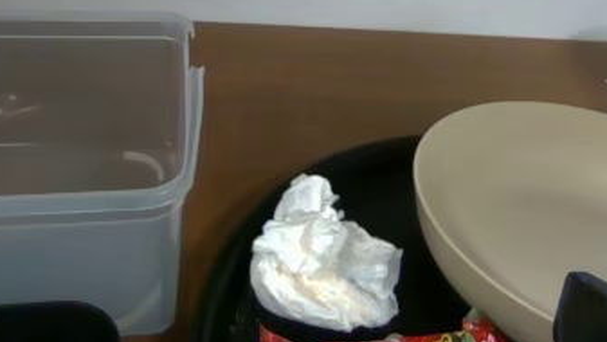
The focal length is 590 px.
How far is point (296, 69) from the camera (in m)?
0.545
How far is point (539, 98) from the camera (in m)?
0.528
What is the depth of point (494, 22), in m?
0.638
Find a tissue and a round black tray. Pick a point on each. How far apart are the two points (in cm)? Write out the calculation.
Tissue: pixel (325, 269), depth ≈ 29.0 cm
Round black tray: pixel (370, 170), depth ≈ 40.4 cm
Difference in the image plane ≈ 5.3 cm
Depth difference = 40.4 - 29.0 = 11.4 cm
Straight-line distance = √(difference in the image plane² + depth difference²) = √(5.3² + 11.4²) = 12.6 cm
